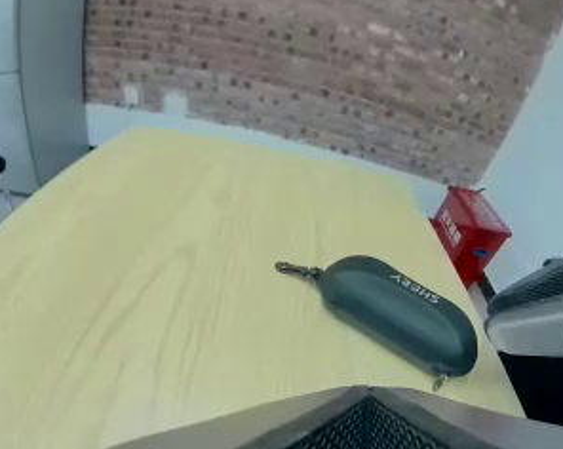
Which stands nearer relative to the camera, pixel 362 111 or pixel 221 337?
pixel 221 337

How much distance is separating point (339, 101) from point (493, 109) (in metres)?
0.958

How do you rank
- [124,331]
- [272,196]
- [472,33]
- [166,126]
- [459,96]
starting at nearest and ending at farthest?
[124,331]
[272,196]
[472,33]
[459,96]
[166,126]

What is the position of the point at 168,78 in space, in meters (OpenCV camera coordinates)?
(-0.679, -0.827, 1.622)

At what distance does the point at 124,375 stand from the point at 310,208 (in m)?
0.306

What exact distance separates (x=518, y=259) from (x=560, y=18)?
4.909 ft

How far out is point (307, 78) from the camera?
1.520 m

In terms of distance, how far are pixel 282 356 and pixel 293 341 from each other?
0.059 feet

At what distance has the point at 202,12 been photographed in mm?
1393

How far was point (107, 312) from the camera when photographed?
9.54 inches

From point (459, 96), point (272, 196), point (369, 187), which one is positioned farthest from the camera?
point (459, 96)

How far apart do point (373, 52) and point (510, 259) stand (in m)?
1.388

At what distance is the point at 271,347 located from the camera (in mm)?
233

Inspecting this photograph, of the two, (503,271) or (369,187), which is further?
(503,271)

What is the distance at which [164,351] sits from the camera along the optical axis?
0.222 meters

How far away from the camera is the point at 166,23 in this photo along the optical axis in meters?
1.442

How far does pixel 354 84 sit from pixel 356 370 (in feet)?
5.237

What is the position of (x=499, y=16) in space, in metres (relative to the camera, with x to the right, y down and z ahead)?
(1.082, -1.195, 1.091)

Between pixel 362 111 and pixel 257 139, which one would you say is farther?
pixel 257 139

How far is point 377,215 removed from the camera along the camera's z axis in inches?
17.12

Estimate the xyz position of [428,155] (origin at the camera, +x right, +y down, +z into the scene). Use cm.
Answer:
(91.2, -46.4, 164.4)

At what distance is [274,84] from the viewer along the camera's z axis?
1.567m

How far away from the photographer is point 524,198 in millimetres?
1220
